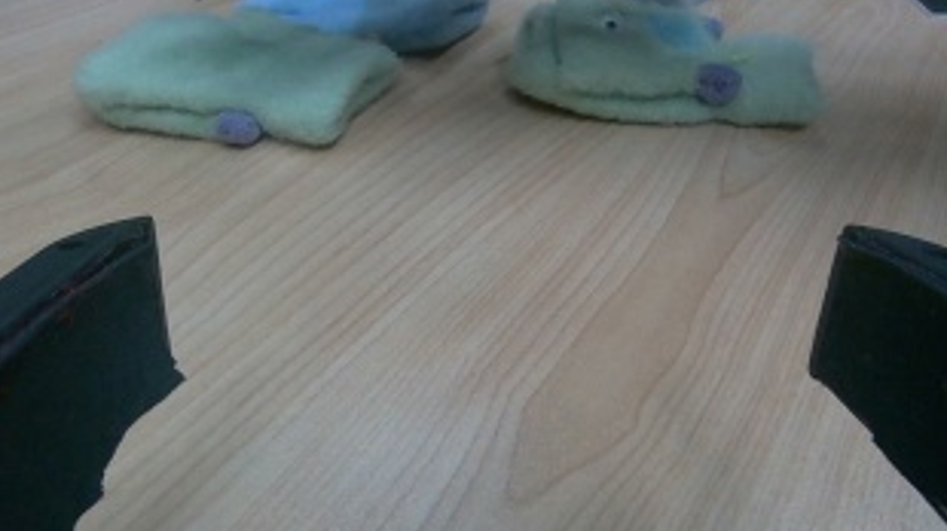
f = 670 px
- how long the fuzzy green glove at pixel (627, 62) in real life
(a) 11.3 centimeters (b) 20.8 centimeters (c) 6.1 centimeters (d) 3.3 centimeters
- (a) 11.3 centimeters
